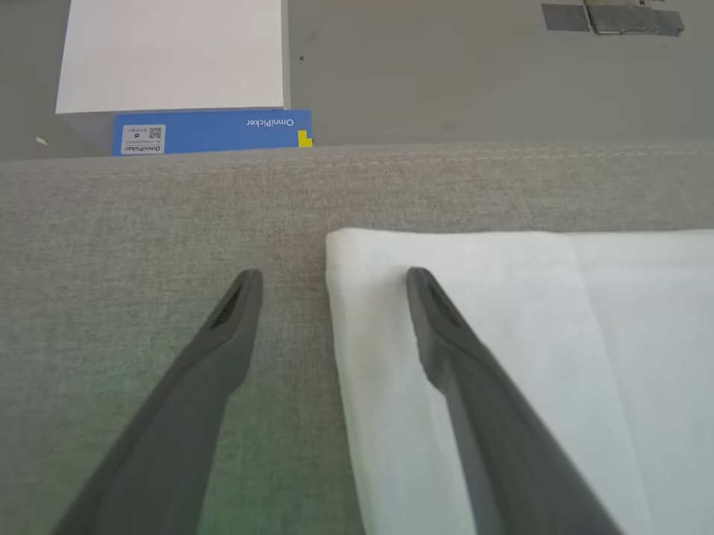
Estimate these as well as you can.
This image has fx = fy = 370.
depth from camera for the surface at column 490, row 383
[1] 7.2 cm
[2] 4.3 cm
[1] 7.2 cm
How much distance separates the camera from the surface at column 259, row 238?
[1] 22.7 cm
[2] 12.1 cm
[2] 12.1 cm
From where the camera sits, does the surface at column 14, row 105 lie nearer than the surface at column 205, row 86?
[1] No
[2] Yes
[1] No
